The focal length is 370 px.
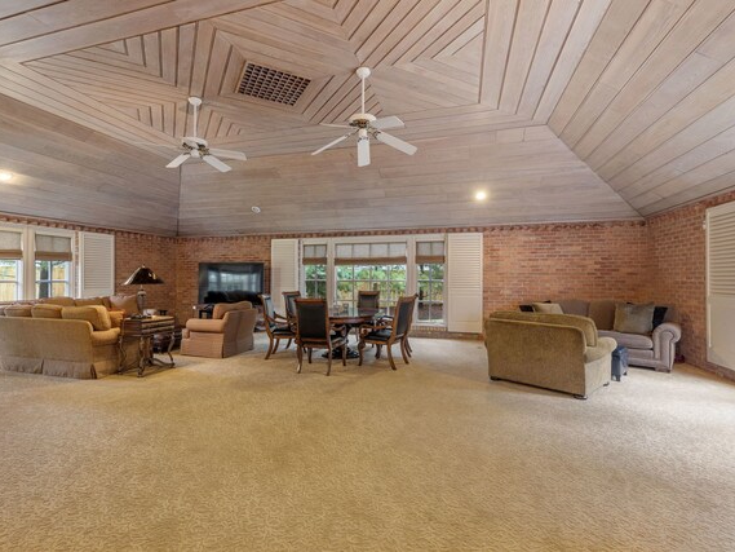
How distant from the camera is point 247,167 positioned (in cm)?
611

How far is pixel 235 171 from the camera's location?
627 centimetres

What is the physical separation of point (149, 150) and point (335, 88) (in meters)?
3.43

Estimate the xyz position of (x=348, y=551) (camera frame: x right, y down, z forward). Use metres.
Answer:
(-0.09, 1.28, 1.73)

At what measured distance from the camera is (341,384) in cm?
434

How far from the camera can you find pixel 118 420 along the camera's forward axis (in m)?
3.22

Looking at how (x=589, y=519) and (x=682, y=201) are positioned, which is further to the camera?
(x=682, y=201)

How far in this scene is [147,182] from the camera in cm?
647

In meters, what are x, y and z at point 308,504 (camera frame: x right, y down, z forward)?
(-0.33, 1.28, 2.07)

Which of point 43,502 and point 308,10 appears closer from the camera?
point 43,502

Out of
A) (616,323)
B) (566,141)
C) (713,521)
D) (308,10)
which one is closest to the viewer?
(713,521)

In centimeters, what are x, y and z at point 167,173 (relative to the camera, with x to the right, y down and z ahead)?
(-351, -179, 648)

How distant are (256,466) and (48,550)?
106cm

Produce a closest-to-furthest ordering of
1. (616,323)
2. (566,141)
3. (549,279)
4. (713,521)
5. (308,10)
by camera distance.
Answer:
1. (713,521)
2. (308,10)
3. (566,141)
4. (616,323)
5. (549,279)

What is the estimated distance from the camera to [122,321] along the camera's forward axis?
15.9ft

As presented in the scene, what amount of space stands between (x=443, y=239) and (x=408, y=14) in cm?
513

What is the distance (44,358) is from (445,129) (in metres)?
5.85

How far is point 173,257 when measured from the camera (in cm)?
924

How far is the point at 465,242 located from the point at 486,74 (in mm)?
4202

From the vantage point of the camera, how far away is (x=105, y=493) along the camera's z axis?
7.08 feet

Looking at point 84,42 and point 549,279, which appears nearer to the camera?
point 84,42

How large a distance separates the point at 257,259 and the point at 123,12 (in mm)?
6412

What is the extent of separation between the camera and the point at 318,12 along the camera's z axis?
2.72m
